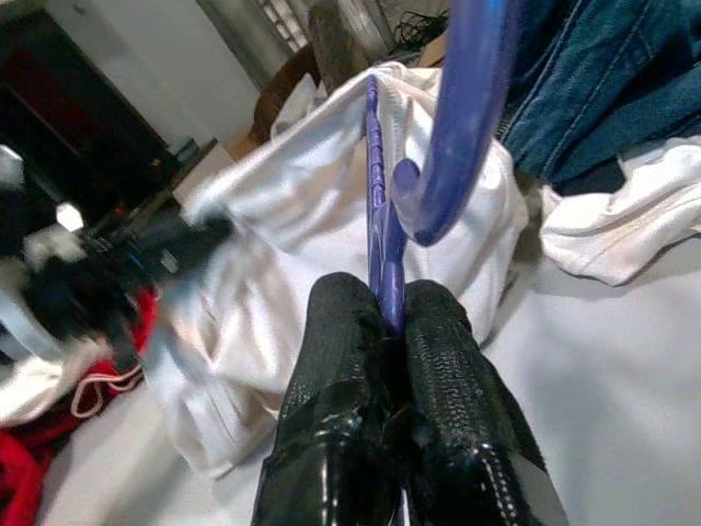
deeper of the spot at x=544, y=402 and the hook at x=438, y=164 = spot at x=544, y=402
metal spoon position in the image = No metal spoon visible
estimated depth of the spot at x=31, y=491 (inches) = 17
